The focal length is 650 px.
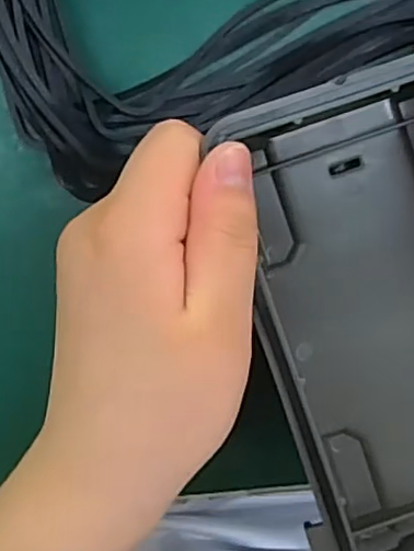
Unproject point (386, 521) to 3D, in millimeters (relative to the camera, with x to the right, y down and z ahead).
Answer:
(66, 90, 249)

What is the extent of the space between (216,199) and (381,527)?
0.474 ft

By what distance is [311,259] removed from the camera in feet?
0.77

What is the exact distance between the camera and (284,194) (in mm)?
231

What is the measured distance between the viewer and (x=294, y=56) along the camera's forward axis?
24.0 cm

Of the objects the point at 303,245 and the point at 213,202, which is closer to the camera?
the point at 213,202

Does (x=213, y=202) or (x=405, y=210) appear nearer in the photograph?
(x=213, y=202)

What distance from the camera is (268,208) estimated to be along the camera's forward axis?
0.23 metres

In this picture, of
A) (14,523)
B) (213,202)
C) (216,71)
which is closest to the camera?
(213,202)

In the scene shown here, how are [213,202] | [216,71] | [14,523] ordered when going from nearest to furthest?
1. [213,202]
2. [14,523]
3. [216,71]

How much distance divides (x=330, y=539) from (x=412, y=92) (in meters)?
0.15

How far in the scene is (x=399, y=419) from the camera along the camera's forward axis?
0.801 ft

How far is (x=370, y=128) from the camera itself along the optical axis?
22.5 centimetres

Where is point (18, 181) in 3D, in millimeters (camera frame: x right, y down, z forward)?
(-72, -37, 248)

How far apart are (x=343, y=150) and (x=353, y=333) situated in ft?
0.22

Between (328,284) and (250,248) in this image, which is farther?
(328,284)

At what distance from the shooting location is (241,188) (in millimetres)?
191

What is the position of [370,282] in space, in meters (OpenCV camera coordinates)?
(0.059, 0.002, 0.236)

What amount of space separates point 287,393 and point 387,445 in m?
0.06

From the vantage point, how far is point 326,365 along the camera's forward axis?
240 millimetres

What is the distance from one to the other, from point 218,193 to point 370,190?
0.232 feet

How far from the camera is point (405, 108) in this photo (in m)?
0.23
